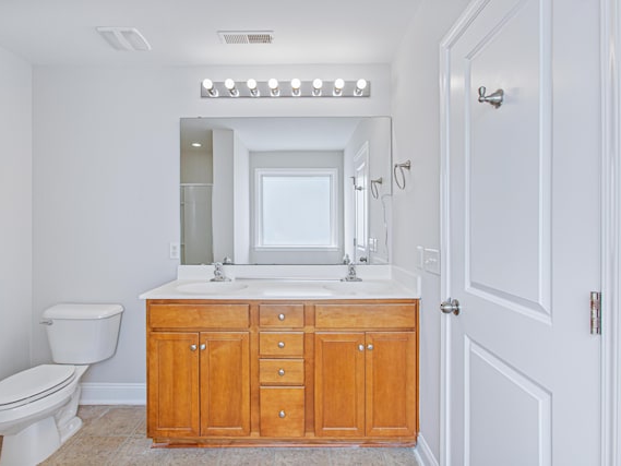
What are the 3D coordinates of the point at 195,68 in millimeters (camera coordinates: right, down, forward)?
(-756, -1087, 2802)

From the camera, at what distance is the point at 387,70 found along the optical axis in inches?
109

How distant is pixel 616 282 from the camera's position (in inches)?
29.9

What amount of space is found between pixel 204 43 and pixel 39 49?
1023 mm

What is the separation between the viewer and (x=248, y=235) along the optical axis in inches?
111

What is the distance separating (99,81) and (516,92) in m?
2.63

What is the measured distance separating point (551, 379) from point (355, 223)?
1899 millimetres

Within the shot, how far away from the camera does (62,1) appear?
2.03 meters

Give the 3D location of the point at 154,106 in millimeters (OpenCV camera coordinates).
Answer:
(-1029, -835, 2799)

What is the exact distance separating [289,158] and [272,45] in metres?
0.69

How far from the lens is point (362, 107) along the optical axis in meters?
2.80

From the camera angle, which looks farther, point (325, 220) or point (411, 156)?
point (325, 220)

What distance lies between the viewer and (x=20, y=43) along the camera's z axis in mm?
2480

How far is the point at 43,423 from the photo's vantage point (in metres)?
2.16

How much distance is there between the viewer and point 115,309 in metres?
2.68

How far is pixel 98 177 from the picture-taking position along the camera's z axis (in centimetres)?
280

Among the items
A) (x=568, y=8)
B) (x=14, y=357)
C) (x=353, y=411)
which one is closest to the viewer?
(x=568, y=8)

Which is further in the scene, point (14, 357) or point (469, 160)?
point (14, 357)

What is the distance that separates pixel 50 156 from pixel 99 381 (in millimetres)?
1524

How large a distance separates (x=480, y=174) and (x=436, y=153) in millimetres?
506

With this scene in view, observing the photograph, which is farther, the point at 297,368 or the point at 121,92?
the point at 121,92

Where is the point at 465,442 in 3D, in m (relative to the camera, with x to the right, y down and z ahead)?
(0.54, 0.74, 1.49)

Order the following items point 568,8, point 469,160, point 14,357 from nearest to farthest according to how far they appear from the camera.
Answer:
point 568,8 → point 469,160 → point 14,357
